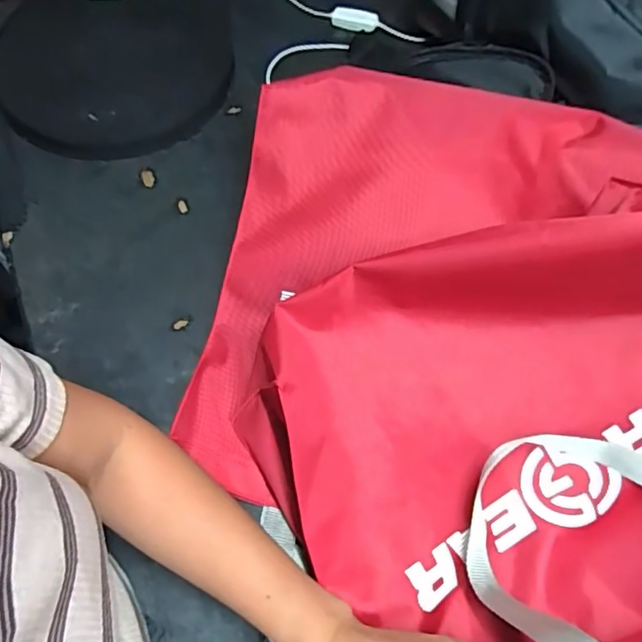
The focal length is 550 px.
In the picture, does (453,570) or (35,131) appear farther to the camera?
(35,131)

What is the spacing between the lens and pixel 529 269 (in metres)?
0.405

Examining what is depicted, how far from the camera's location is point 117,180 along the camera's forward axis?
59.1 cm

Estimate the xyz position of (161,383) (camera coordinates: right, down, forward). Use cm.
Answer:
(-14.3, 5.7, 47.3)

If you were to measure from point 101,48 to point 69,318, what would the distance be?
390mm

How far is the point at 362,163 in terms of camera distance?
0.513 metres

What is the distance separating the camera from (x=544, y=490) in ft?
1.402

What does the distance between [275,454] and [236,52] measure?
1.779 ft

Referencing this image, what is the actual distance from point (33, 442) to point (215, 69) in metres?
0.574

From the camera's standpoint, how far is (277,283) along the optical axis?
51.0 centimetres

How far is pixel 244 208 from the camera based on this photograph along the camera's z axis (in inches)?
20.40

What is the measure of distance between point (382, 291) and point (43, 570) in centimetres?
30.7

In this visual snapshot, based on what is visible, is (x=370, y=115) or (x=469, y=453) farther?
(x=370, y=115)

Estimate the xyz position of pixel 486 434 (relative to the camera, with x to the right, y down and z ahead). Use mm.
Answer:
(131, 92, 441)

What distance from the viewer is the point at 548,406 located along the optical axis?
0.447 m

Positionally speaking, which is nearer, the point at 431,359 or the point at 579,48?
the point at 431,359

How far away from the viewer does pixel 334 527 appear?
0.398m

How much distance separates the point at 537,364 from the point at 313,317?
182 mm

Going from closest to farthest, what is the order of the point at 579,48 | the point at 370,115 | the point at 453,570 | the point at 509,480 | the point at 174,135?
the point at 453,570
the point at 509,480
the point at 370,115
the point at 579,48
the point at 174,135

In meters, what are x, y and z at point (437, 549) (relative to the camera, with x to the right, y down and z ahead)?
(0.086, 0.170, 0.399)

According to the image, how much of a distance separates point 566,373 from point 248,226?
0.988 ft

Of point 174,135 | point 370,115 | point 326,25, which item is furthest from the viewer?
point 326,25

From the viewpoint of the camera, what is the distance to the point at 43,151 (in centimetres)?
60.2
